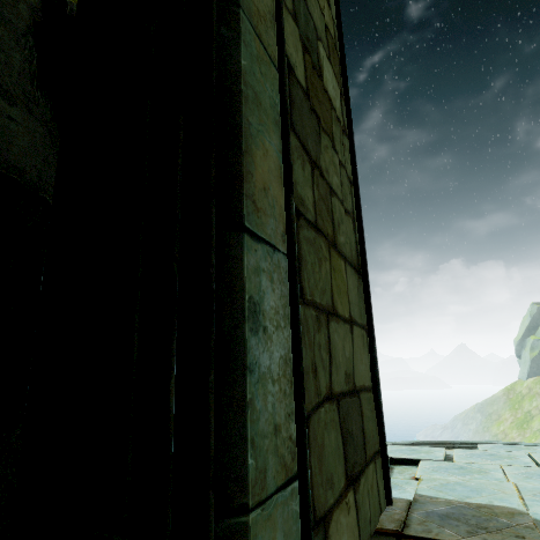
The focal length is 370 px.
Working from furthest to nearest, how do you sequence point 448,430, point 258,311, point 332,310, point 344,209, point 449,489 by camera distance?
point 448,430
point 449,489
point 344,209
point 332,310
point 258,311

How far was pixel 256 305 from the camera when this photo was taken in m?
1.26

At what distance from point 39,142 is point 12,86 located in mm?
517

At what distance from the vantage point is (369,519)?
2.41m

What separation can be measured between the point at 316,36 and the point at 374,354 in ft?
8.97

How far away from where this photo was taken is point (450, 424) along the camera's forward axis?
71.8 metres

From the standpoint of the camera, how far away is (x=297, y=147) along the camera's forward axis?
2.16 metres

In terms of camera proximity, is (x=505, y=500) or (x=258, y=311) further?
(x=505, y=500)

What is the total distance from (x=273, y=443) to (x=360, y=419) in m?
1.60

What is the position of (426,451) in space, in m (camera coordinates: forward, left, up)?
(5.43, -2.30, -2.68)

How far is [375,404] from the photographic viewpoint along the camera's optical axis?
313cm

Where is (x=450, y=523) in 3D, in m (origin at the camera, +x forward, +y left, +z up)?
(2.73, -1.34, -1.89)

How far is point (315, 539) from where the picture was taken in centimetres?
154

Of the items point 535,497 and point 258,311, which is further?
point 535,497

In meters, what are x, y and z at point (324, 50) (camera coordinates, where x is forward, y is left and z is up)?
(3.35, -0.48, 1.96)

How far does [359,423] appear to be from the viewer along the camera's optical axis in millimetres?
2550

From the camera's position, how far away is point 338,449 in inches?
80.2

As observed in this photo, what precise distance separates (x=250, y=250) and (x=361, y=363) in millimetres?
1961

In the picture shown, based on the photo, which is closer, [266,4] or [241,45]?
[241,45]

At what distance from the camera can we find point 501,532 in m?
2.55

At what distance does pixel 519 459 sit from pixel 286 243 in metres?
5.17

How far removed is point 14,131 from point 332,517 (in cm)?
340

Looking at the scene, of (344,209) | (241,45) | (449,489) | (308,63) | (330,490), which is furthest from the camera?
(449,489)
